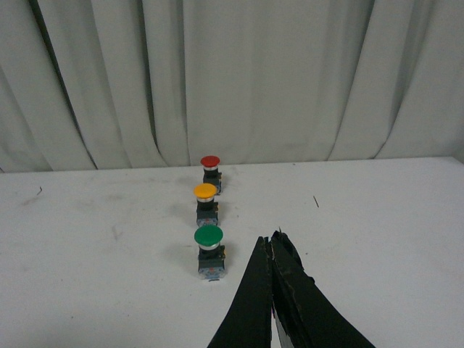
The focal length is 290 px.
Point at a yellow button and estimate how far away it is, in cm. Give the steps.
Pixel: (204, 191)
Edge pixels: (193, 191), (216, 191)
Size in the image = 216 - 193 = 23 px
Actual size ~ 3.7 cm
Distance = focal length * actual size / size in the image = 290 * 3.7 / 23 = 46.7 cm
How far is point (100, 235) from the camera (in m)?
0.500
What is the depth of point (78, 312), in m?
0.375
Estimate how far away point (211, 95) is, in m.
0.586
